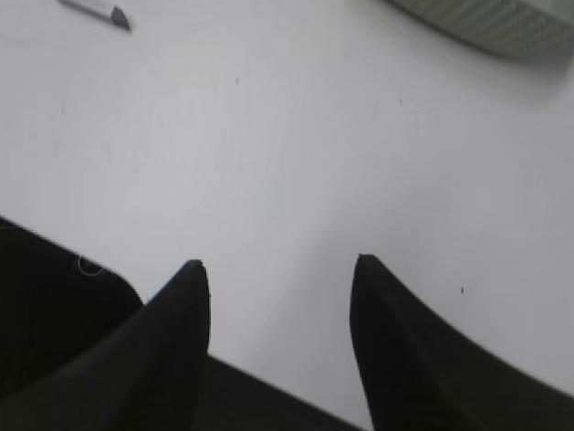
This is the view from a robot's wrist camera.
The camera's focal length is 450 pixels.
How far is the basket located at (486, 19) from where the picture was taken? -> about 29.8 centimeters
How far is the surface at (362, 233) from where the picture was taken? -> about 34.9 centimeters
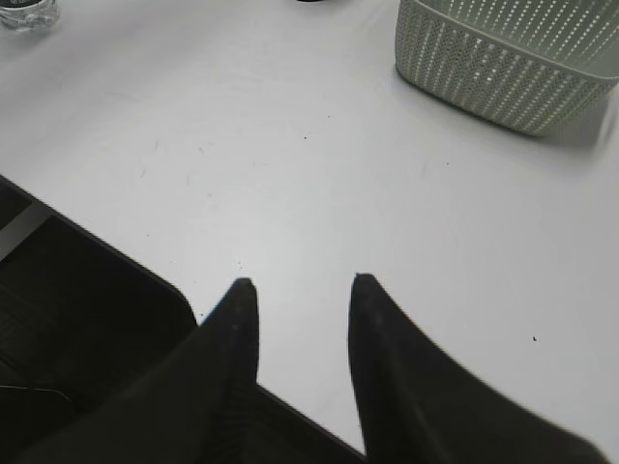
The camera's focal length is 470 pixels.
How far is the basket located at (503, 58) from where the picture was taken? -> about 39.0 centimeters
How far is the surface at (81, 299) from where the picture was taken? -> about 102.6 centimeters
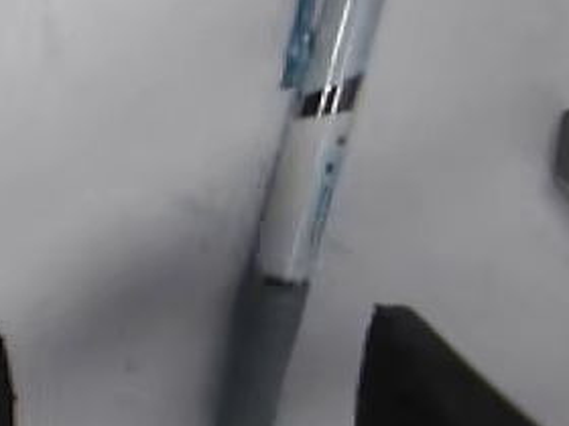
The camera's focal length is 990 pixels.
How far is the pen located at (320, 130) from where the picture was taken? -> about 17.3 centimeters
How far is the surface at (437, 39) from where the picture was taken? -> about 17.7 centimeters
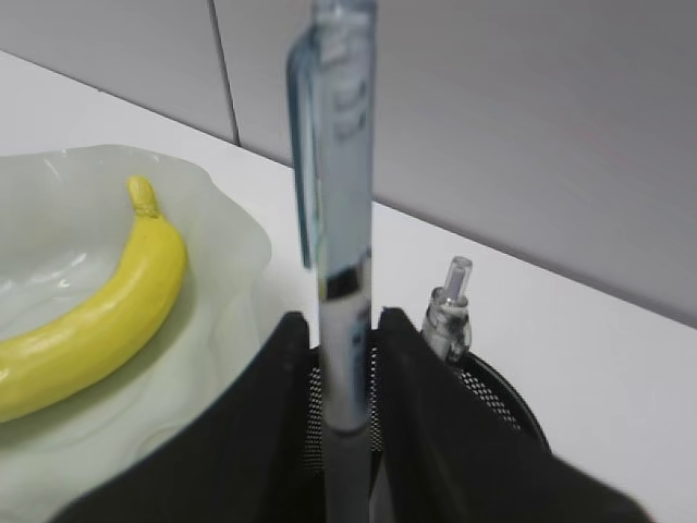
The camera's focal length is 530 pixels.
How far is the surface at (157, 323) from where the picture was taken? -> about 24.7 centimeters
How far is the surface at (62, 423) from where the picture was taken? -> about 22.8 centimeters
